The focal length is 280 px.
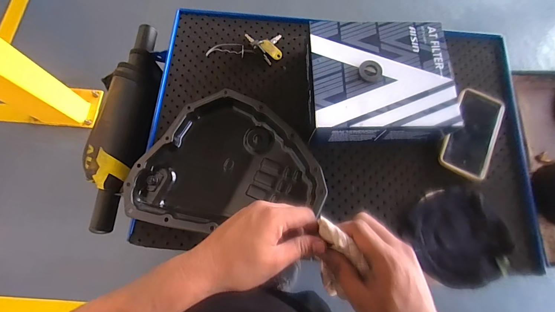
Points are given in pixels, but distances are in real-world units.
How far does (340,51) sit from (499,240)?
397 millimetres

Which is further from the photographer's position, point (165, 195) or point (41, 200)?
point (41, 200)

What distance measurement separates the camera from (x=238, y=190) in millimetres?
471

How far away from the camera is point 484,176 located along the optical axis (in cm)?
48.6

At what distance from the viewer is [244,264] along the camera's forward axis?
260 millimetres

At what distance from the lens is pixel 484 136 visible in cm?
49.2

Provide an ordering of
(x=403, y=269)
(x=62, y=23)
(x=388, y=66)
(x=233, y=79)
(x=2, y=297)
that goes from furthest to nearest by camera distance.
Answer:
(x=62, y=23) > (x=2, y=297) > (x=233, y=79) > (x=388, y=66) > (x=403, y=269)

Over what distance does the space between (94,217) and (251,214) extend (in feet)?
1.194

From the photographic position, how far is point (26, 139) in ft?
5.054

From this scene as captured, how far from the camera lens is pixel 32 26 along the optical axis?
1.752 metres

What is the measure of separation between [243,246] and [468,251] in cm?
38.6

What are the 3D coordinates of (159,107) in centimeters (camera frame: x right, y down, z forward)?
(-21.7, -8.9, 51.1)

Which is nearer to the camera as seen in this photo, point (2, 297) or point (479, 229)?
point (479, 229)

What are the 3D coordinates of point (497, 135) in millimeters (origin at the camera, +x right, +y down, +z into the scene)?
(400, -37, 503)

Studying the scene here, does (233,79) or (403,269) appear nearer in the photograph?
(403,269)

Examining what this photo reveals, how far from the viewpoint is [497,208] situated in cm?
46.7

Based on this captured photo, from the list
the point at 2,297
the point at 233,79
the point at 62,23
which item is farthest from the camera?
the point at 62,23

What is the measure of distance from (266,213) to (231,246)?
0.151 feet

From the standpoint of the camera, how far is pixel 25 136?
153.7 cm

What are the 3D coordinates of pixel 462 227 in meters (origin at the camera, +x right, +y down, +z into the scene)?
(0.305, 0.117, 0.456)

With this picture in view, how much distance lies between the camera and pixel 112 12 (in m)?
2.021

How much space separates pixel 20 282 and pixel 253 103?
1880mm

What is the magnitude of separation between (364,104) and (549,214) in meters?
0.519
